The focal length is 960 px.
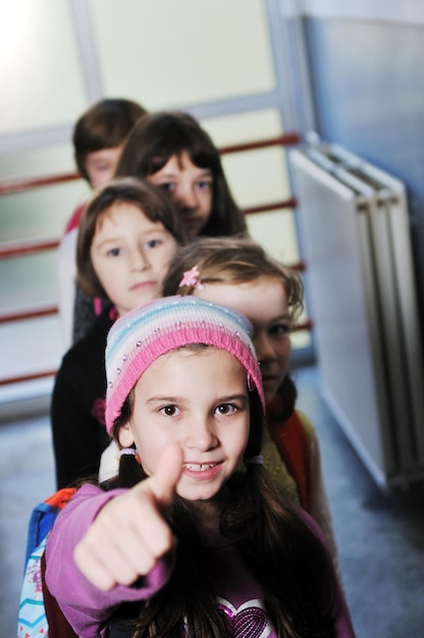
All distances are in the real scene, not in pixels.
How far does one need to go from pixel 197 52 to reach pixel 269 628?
328 centimetres

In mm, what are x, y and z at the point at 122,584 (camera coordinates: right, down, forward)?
(-70, 208, 754)

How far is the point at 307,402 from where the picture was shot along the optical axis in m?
3.96

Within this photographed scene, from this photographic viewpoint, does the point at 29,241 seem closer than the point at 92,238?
No

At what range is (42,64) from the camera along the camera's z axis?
158 inches

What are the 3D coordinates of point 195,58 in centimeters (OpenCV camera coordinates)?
(-7, -110, 406)

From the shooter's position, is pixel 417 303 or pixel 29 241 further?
pixel 29 241

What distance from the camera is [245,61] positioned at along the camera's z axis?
410 centimetres

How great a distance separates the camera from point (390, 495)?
3061 millimetres

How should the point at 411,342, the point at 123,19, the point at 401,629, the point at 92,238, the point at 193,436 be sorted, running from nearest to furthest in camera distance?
the point at 193,436 < the point at 92,238 < the point at 401,629 < the point at 411,342 < the point at 123,19

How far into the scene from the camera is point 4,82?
4.02 meters

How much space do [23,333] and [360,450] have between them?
1.85 m

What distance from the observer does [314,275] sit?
3.63m

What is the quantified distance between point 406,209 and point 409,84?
1.21ft

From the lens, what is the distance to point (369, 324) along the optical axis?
288 cm

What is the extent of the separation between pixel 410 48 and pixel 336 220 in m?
0.66

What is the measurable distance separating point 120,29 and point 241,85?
56 centimetres

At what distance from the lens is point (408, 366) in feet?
9.52

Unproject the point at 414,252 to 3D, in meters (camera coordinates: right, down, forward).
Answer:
(0.61, -0.20, 2.91)

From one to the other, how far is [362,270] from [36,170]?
1.81 m

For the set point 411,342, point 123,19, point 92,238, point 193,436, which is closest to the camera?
point 193,436

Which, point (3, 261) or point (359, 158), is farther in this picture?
point (3, 261)

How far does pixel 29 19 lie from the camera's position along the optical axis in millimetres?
3936
